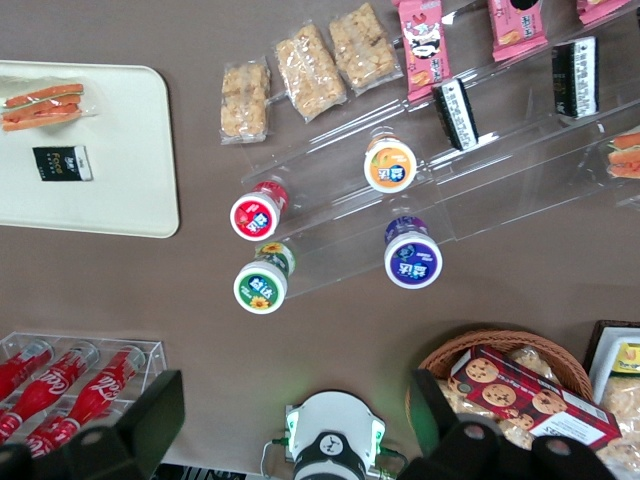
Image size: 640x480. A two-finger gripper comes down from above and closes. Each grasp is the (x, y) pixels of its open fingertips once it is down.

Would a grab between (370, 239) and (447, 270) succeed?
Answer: Yes

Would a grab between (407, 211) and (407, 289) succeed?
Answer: Yes

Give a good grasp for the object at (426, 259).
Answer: [[374, 260], [447, 243]]

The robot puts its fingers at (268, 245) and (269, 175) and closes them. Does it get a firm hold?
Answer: Yes

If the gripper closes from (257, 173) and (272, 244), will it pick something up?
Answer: Yes

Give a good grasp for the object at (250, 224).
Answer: [[237, 189], [283, 232]]

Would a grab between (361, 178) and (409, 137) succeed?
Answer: Yes

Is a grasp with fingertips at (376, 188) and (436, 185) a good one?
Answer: No

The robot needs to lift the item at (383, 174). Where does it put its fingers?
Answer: [[356, 172], [422, 153]]

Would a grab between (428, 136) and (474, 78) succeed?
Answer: Yes

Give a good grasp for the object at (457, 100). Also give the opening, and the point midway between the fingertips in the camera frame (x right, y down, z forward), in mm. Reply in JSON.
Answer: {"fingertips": [[430, 124], [475, 103]], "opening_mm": 52, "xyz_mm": [143, -142, 429]}

